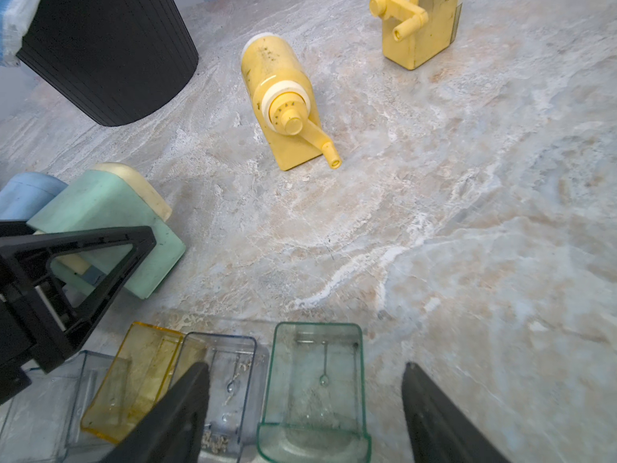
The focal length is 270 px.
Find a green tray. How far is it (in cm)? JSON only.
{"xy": [316, 381], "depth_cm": 16.5}
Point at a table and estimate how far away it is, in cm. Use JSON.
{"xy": [523, 232], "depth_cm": 17.6}
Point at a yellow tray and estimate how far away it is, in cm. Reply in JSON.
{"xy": [132, 378], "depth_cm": 19.2}
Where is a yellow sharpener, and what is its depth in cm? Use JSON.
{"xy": [287, 105], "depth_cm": 18.5}
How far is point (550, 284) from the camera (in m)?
0.16
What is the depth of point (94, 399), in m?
0.17
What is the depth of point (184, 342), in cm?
16.9
